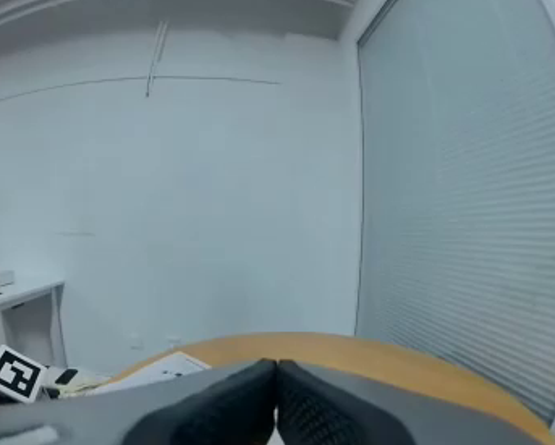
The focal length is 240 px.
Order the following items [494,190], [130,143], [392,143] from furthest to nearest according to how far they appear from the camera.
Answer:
1. [130,143]
2. [392,143]
3. [494,190]

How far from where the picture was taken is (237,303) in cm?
148.8

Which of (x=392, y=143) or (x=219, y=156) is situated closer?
(x=392, y=143)

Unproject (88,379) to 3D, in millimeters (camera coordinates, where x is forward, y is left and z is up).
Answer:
(974, 1037, -833)

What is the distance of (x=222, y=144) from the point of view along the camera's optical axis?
1.52 m

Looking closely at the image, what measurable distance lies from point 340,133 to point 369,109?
1.161 feet

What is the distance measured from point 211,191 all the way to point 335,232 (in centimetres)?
84.4

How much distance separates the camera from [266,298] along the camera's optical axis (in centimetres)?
151.3

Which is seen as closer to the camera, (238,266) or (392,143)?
(392,143)

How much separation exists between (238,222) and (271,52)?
1262 millimetres

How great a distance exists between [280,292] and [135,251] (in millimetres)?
967

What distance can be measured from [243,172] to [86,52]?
5.199 ft

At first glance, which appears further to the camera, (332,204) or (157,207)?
(332,204)

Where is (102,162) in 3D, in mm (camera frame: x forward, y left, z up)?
(1399, 1142, 410)

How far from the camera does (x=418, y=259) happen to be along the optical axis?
87.9 centimetres

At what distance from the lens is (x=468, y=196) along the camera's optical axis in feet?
2.18

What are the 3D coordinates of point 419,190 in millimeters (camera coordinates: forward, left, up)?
(900, -568, 136)

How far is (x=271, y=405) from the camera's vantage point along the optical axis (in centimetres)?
9.4

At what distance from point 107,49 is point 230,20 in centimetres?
94.6

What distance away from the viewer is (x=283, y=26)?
1648 mm

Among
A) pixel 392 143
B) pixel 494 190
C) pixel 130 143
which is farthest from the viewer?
pixel 130 143

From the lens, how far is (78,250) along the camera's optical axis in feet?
4.42

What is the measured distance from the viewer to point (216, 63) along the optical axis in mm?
1547
